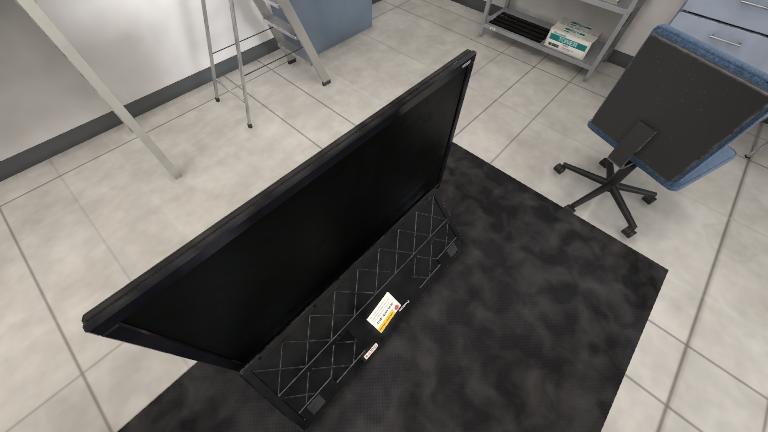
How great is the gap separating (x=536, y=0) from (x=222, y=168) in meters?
2.877

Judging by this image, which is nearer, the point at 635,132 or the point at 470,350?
the point at 470,350

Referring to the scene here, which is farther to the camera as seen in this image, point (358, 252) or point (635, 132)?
point (635, 132)

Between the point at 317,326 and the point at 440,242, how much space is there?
0.927 feet

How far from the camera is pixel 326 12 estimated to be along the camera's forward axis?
2324 mm

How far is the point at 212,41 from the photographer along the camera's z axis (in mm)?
2127

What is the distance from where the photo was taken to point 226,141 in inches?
76.18

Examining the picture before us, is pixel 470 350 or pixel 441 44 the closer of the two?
pixel 470 350

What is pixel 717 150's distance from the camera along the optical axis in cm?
102.5

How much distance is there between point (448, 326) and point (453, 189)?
1.080ft

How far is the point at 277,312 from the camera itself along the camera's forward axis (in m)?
0.432

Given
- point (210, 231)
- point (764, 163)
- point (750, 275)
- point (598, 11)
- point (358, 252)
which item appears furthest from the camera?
point (598, 11)

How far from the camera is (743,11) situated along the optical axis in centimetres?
146.4

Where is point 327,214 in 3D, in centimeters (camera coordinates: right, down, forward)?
(-7.1, -0.2, 37.6)

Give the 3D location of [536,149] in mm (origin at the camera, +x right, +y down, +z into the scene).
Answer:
(987, -430, 1939)

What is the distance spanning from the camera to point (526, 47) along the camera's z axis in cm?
260.7

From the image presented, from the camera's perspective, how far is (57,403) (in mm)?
1158

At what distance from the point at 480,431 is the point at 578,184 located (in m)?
1.734

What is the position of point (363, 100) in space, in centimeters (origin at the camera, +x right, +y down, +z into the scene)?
(-14.9, -84.0, 218.1)

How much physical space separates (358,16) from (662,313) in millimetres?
2892

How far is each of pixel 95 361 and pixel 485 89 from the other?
2.713 metres

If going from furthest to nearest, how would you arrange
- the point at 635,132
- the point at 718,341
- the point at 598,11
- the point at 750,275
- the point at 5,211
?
the point at 598,11, the point at 5,211, the point at 750,275, the point at 718,341, the point at 635,132

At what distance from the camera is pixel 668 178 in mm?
1172
